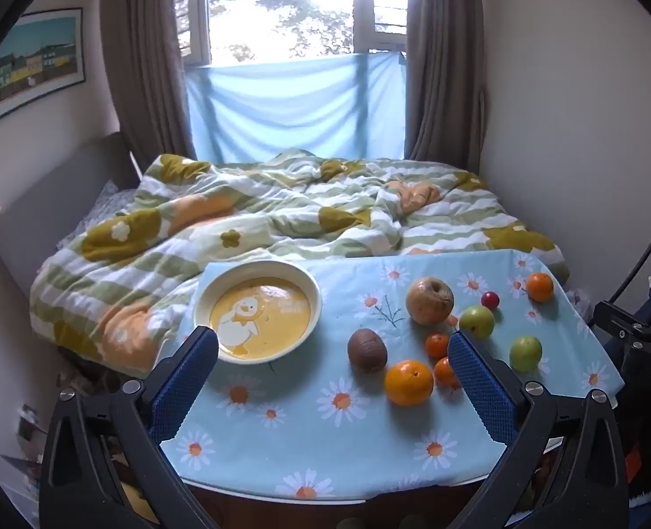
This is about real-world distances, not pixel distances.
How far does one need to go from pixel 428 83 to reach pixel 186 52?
1.399 meters

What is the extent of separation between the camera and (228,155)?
153.1 centimetres

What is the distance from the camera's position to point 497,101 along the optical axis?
3.194 ft

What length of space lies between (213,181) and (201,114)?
2.537 feet

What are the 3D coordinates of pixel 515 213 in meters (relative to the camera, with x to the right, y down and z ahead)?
(0.890, -0.231, 1.035)

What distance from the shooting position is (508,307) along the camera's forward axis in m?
0.383

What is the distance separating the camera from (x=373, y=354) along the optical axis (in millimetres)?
317

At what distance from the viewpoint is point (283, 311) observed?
0.409 metres

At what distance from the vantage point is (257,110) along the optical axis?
4.492ft

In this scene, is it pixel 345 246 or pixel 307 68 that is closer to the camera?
pixel 345 246

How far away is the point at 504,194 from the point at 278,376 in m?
1.312

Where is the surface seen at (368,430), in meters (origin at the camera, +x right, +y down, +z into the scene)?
(0.048, 0.195, 0.273)

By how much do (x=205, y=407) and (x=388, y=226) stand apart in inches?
26.27

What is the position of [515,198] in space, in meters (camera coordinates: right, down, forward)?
(0.889, -0.301, 1.022)

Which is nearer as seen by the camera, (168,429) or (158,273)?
(168,429)

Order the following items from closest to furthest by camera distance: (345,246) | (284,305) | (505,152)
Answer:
1. (284,305)
2. (345,246)
3. (505,152)

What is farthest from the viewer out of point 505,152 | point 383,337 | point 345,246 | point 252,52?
point 252,52

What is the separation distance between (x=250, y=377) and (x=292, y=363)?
0.200ft

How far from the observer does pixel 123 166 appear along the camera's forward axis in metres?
1.201

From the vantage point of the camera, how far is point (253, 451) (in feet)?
0.835

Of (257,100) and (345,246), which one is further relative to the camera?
(257,100)

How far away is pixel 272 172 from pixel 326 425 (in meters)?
1.071

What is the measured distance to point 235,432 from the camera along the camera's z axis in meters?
0.272
